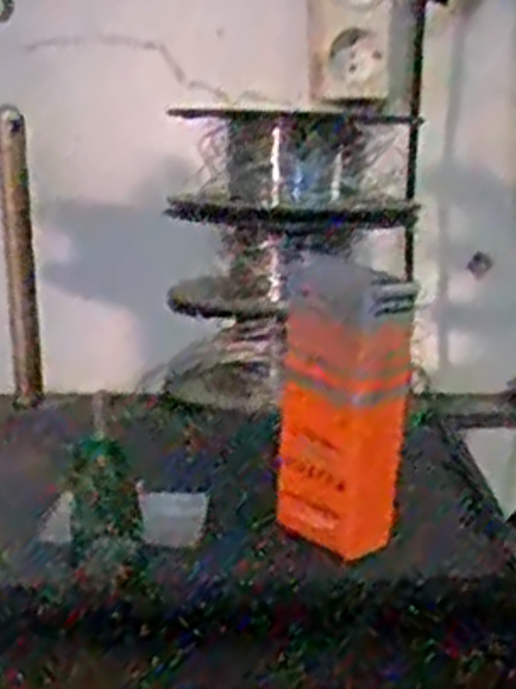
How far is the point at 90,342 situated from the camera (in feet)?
2.820

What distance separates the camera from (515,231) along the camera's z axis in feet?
2.805

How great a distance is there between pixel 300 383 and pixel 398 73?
1.550ft

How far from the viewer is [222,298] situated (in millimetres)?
558

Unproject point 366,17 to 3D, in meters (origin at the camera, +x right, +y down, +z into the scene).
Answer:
(0.077, -0.232, 0.770)

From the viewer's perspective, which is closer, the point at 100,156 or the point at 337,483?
the point at 337,483

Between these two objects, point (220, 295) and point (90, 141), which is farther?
point (90, 141)

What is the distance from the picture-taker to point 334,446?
38.6cm

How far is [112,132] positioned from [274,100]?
0.128m

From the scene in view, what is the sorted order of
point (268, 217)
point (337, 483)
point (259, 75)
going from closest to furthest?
point (337, 483) → point (268, 217) → point (259, 75)

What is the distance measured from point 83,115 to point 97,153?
3.0 centimetres

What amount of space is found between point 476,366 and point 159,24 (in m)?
0.382

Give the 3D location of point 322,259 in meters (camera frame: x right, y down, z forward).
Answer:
(0.033, -0.043, 0.554)

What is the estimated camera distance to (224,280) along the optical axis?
1.846 ft

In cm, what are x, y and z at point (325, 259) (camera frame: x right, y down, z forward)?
(3.5, -4.3, 55.4)

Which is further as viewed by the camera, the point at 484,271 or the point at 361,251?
the point at 484,271

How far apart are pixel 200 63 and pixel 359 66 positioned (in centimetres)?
12.2

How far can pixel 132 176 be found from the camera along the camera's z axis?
857mm

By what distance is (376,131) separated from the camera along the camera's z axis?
554 millimetres

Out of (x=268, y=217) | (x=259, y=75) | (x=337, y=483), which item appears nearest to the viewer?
(x=337, y=483)

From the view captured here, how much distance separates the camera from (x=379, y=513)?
15.27 inches

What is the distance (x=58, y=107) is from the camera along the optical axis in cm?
85.7

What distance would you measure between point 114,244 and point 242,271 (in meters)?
0.339
